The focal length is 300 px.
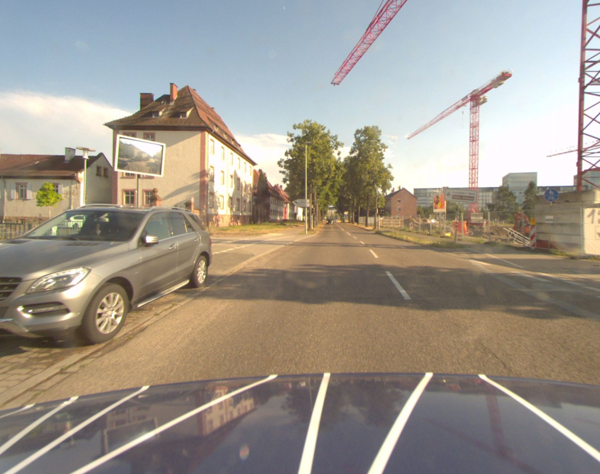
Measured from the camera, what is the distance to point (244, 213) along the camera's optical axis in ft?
170

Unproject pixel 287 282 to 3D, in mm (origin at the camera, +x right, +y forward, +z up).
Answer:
(-298, 7993, -1175)

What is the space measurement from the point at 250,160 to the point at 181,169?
63.0 feet

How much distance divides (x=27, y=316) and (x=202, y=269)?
12.0 feet

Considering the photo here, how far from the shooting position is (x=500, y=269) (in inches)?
364

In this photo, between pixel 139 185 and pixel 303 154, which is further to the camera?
pixel 139 185

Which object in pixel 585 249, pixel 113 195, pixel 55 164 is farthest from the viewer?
pixel 55 164

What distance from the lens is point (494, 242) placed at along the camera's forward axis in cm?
1701

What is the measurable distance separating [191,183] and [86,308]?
34241mm

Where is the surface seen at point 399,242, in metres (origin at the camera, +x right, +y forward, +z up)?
(6.58, 19.17, -0.39)

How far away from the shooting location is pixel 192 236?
6.82 m

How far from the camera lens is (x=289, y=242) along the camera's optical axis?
60.9 feet

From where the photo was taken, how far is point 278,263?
11.3m

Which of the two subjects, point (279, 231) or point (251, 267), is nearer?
point (251, 267)

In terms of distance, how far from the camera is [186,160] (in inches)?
1402

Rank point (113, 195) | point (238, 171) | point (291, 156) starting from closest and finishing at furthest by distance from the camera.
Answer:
1. point (291, 156)
2. point (113, 195)
3. point (238, 171)

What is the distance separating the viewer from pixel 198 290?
22.5 feet

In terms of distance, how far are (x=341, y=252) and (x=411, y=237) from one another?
1225cm

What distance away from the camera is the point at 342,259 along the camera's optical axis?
1188 centimetres

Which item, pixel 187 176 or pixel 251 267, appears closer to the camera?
pixel 251 267

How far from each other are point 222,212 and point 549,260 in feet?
120

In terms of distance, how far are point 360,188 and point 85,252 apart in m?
45.9

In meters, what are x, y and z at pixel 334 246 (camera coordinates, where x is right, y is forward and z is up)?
(1.99, 16.69, -0.49)
